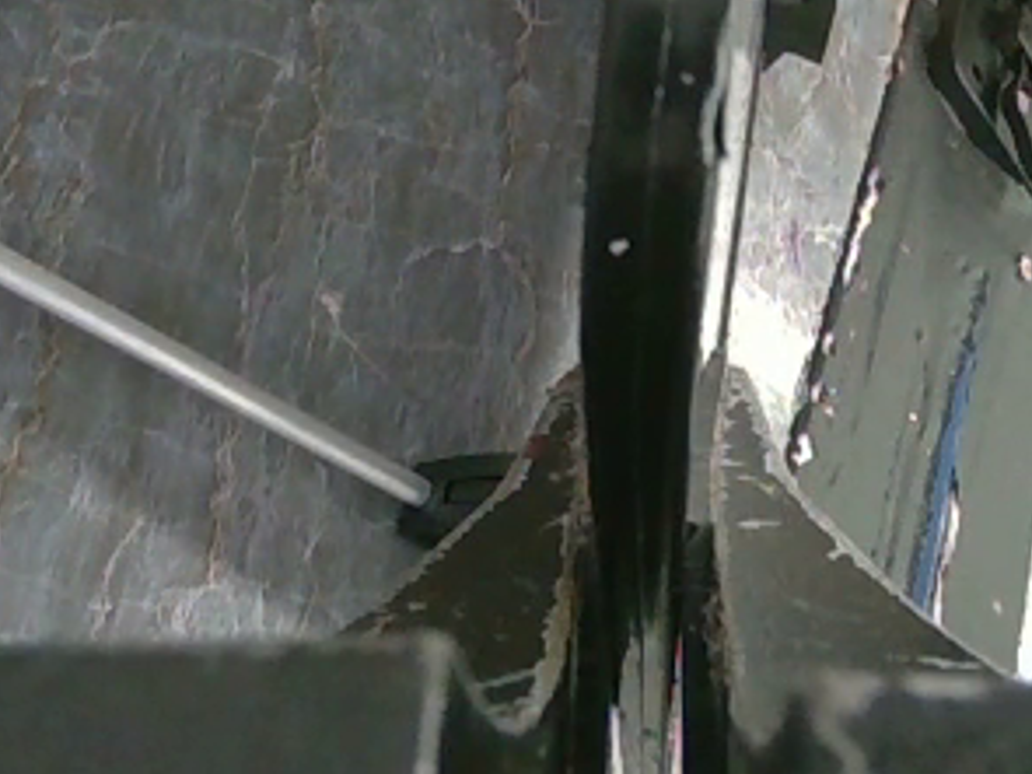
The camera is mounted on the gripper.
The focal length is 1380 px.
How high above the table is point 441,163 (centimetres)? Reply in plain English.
It's 0.0 cm up.
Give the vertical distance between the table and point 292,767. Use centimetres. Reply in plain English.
Its height is 16.0 cm.
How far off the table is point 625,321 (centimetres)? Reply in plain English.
Its height is 13.0 cm.
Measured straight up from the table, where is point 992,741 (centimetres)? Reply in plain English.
It's 17.2 cm up.
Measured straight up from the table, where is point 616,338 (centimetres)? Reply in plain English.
Its height is 12.9 cm.
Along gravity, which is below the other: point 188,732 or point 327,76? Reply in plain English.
It's point 327,76.
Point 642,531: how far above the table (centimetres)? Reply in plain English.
It's 12.4 cm up.
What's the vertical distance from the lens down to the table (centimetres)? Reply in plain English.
It's 18.8 cm up.
